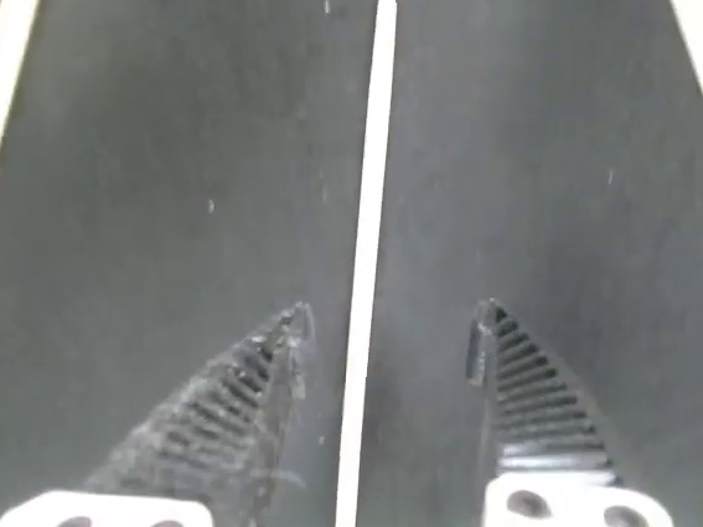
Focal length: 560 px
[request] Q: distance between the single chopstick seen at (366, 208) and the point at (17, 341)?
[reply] 10.3 cm
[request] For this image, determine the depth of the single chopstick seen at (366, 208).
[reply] 16.2 cm
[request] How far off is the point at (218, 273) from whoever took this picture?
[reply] 16.0 cm
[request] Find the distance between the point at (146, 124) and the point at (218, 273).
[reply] 4.4 cm
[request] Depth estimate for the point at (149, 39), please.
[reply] 14.6 cm
